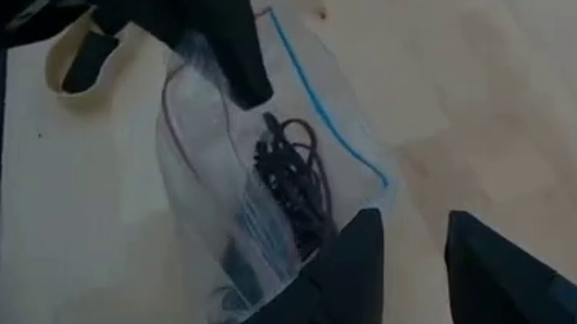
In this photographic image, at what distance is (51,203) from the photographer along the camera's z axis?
0.339 meters

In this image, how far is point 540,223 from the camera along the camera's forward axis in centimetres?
27.0

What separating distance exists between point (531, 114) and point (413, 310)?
15.2 cm

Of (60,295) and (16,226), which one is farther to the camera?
(16,226)

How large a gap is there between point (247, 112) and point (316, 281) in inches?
5.83

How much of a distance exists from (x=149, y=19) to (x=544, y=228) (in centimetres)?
23.0

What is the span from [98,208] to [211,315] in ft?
0.346

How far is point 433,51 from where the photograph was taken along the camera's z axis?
348 mm

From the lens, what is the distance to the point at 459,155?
30.2 centimetres

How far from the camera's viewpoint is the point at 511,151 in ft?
0.973

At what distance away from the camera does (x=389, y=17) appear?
1.224ft

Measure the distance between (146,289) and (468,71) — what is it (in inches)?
9.76

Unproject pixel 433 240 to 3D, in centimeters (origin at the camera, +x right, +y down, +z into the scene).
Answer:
(8.3, 4.5, 27.8)

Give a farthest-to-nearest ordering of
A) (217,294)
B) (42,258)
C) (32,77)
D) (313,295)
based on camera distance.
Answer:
(32,77) > (42,258) > (217,294) > (313,295)

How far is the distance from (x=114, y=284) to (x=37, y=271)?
5.0 cm

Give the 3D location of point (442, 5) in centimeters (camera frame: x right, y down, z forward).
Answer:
(11.9, -12.1, 37.0)

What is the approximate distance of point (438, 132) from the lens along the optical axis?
0.314m

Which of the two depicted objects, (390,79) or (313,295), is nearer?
(313,295)

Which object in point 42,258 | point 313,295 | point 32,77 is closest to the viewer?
point 313,295

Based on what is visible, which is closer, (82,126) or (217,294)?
(217,294)

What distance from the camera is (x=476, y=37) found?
1.143ft

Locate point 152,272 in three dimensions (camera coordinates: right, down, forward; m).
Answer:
(-0.076, 0.063, 0.301)

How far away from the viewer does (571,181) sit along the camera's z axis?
27.9 cm
